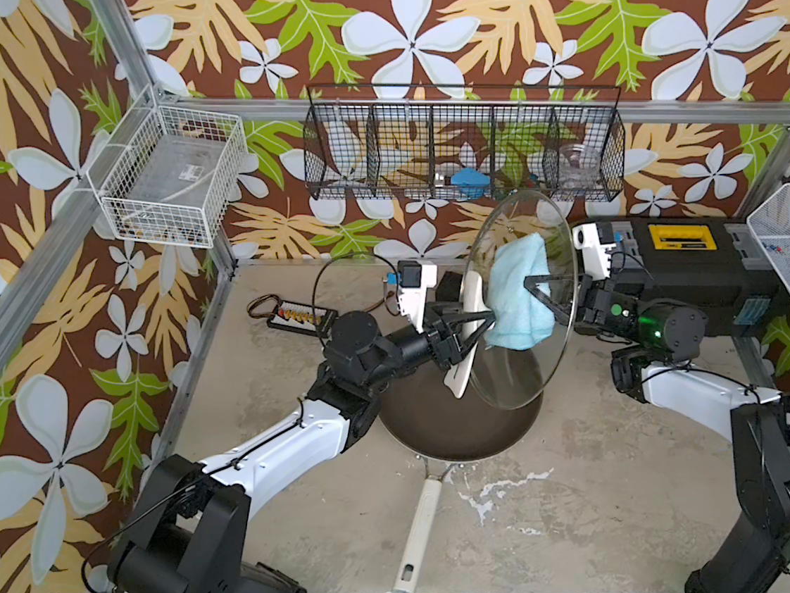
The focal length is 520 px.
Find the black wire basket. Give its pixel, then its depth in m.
(434, 142), 0.986 m
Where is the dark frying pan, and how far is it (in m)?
(443, 428), 0.907 m
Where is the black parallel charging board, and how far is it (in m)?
(289, 316), 1.108 m
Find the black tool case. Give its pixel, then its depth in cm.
(722, 264), 99.9 cm
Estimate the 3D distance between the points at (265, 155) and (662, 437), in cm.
94.8
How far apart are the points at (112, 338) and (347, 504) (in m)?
0.472
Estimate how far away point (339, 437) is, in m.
0.605
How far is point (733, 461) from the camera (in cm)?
52.8
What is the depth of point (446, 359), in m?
0.673
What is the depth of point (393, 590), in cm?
68.0
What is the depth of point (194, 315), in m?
1.131
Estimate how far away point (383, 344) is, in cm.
60.3
